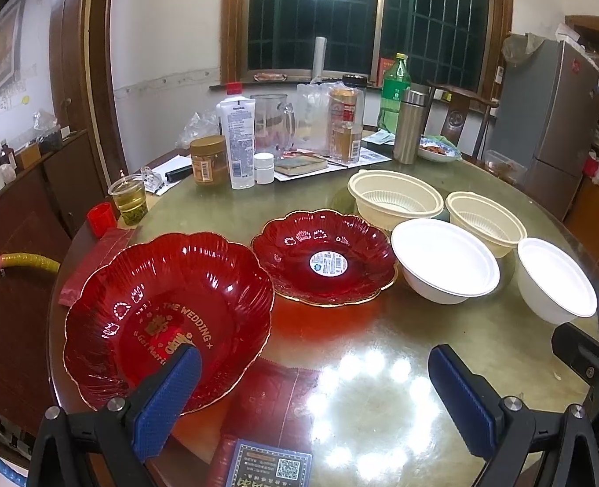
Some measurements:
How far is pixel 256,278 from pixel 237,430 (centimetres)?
Estimated: 13.2 cm.
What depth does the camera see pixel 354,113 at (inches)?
Depth: 21.2 in.
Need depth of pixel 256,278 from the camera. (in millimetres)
It's roughly 235 mm from the lens.
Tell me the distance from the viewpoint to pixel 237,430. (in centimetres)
Maybe 17.3 cm.
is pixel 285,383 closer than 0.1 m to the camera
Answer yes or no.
No.
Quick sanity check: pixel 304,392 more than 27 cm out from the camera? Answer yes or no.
No.
